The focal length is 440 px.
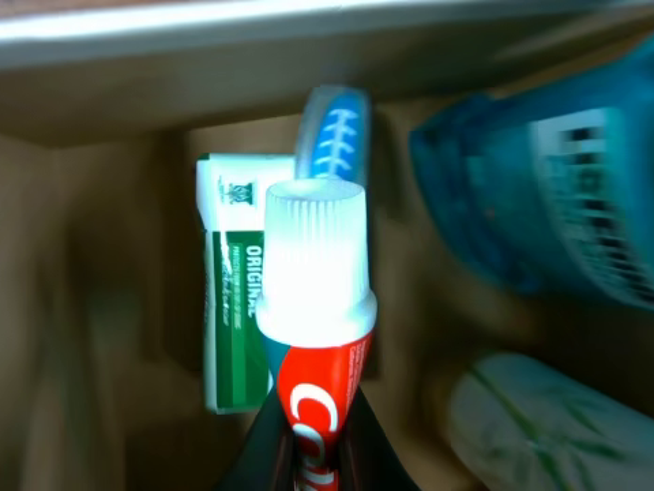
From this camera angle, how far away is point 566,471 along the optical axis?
0.114 metres

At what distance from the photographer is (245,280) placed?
0.468 feet

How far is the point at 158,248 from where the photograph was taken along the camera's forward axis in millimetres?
164

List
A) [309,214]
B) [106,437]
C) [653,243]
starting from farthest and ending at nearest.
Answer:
[106,437] > [653,243] > [309,214]

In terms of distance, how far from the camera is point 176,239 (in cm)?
16.5

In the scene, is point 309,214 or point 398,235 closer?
point 309,214

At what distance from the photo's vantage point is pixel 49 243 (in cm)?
13.9

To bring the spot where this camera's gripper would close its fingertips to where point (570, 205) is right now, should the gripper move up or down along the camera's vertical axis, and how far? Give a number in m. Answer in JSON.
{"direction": "up", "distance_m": 0.044}

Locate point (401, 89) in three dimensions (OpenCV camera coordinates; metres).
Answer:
(0.025, -0.053, 0.151)

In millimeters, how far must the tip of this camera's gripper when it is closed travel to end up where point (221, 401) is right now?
64

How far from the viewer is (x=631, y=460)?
10.7 cm

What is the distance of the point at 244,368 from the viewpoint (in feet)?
0.479

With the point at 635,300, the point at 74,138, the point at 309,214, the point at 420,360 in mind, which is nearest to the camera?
the point at 309,214

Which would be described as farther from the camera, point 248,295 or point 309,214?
point 248,295

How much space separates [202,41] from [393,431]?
0.573 feet

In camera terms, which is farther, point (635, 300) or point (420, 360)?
point (420, 360)

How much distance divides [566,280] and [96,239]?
15.9 centimetres

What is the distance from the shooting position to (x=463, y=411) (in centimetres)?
16.0

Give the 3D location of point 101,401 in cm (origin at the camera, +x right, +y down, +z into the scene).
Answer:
(-8.5, 5.9, 16.4)

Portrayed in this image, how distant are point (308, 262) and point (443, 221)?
122mm

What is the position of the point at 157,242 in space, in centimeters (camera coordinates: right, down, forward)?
(-6.3, -0.1, 16.4)

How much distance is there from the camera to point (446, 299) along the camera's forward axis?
0.194m

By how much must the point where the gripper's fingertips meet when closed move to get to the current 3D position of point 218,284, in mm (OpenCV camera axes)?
(-33, -21, 48)

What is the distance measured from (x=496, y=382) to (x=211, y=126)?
5.38 inches

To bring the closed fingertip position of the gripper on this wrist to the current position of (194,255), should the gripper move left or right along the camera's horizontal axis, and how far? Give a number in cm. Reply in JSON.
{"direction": "left", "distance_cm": 4.8}

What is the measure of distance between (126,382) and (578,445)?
0.151 m
